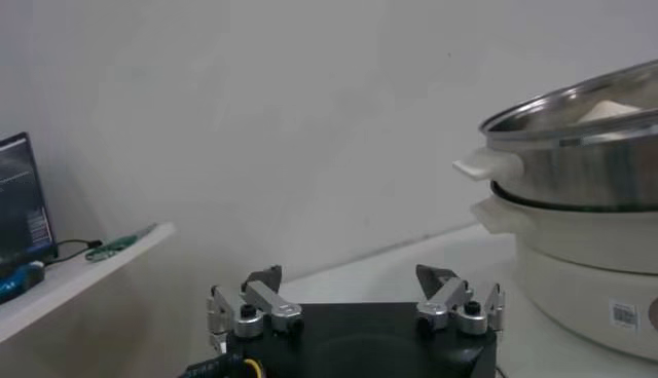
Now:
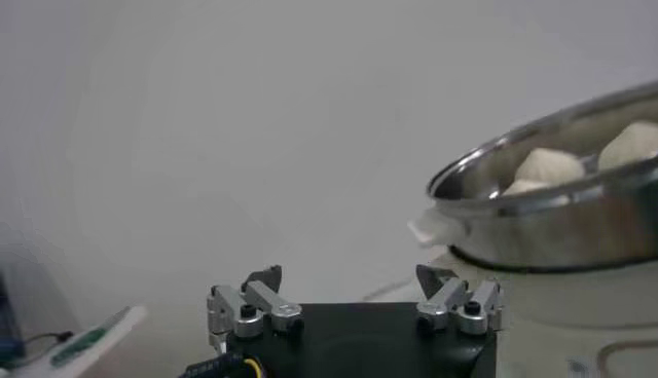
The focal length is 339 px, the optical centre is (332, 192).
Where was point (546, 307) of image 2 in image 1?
[601, 251]
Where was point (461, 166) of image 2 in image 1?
[520, 112]
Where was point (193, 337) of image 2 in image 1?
[214, 262]
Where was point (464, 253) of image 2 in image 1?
[514, 193]
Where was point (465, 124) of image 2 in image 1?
[519, 78]
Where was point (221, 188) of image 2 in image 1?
[256, 117]
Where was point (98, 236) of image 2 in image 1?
[130, 152]
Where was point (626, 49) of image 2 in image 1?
out of view
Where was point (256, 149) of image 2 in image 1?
[296, 80]
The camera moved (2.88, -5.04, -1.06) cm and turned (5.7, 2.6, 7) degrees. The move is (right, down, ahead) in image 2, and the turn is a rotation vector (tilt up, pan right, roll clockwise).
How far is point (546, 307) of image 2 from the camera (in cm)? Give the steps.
Same point in image 1: (601, 251)
Lens distortion: small
Without the rotation = (601, 251) rotated by (-5.7, -2.6, -7) degrees = (588, 252)
Shift in y = 252 - 307 = -55 px
Pixels from centre = 252 - 192 = 60 px
Depth = (focal length · move down - pixels from centre · move ahead) / shift = (339 · (-5.04) - 60 · (-1.06)) / (-55) = (-1708.56 - (-63.6)) / (-55) = -1644.96 / (-55) = 29.9 cm
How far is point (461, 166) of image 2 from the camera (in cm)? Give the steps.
Same point in image 1: (520, 112)
Lens distortion: small
Without the rotation = (520, 112) rotated by (-5.7, -2.6, -7) degrees = (488, 128)
Shift in y = 128 - 166 = -38 px
Pixels from centre = 128 - 192 = -64 px
Depth = (focal length · move down - pixels from centre · move ahead) / shift = (339 · (-5.04) - (-64) · (-1.06)) / (-38) = (-1708.56 - 67.84) / (-38) = -1776.4 / (-38) = 46.7 cm
